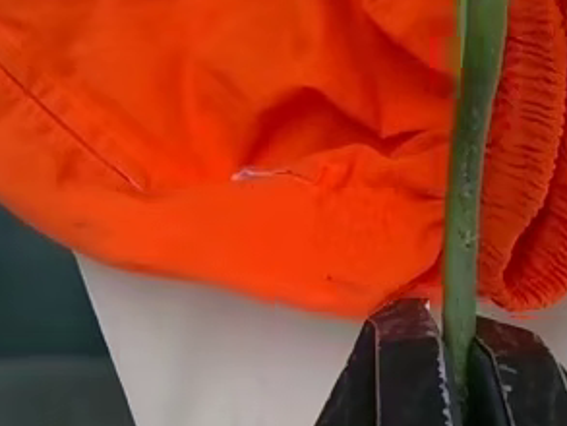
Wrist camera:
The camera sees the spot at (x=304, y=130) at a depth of 20.9 centimetres.
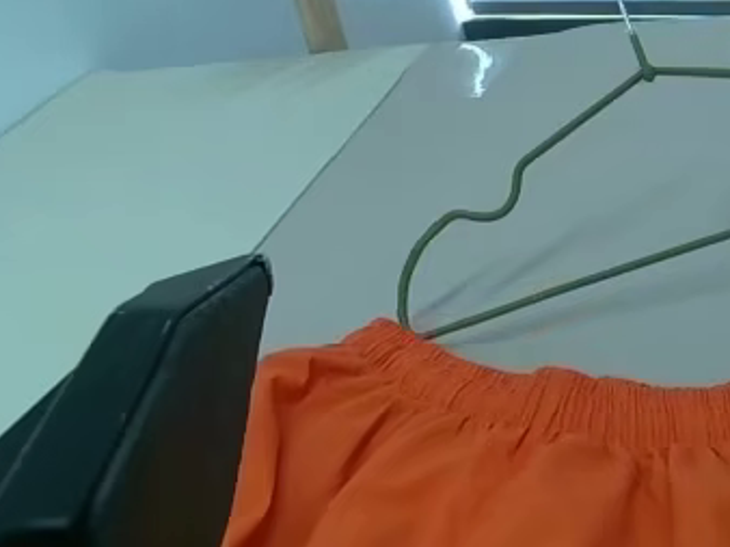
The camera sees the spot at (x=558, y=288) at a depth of 41.4 centimetres.
